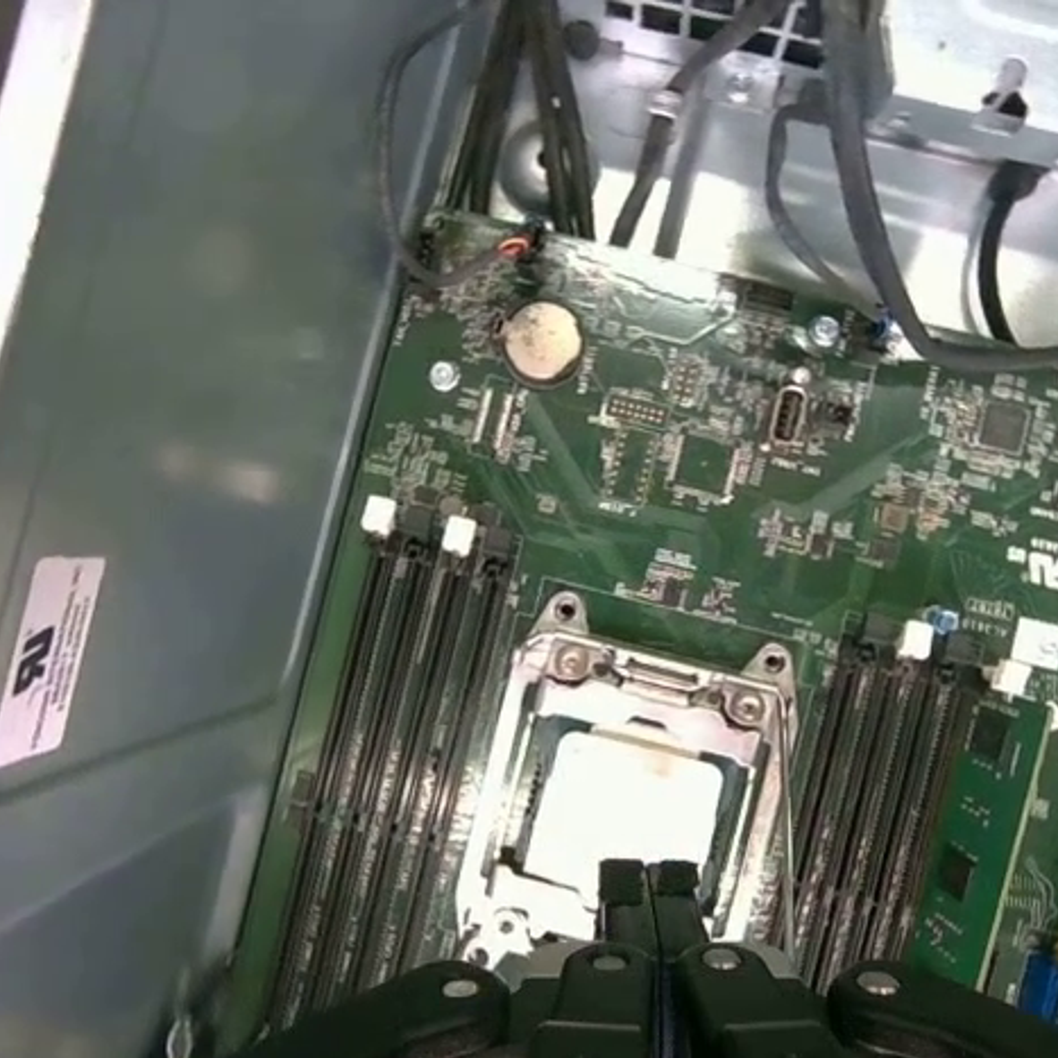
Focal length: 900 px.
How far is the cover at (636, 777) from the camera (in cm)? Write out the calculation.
True span ≈ 7.9 cm
Endpoints: (485, 777), (789, 777)
Apparent span = 789 - 485 = 304 px
Depth = focal length * true span / apparent span = 900 * 7.9 / 304 = 23.4 cm
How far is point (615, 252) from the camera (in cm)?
23.8
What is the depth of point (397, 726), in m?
0.236
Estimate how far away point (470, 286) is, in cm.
23.9
